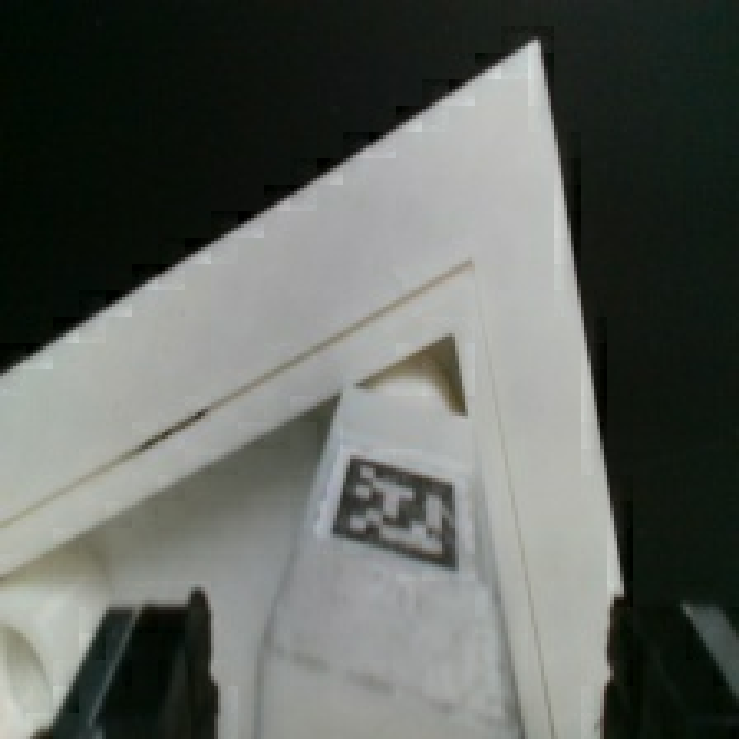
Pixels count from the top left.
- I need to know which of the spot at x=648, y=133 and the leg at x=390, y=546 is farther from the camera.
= spot at x=648, y=133
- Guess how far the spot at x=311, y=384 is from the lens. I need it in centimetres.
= 12.1
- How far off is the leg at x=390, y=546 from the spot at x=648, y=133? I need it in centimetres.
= 9.8
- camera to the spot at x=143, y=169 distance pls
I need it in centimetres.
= 14.9
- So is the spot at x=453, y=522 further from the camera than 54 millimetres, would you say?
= yes
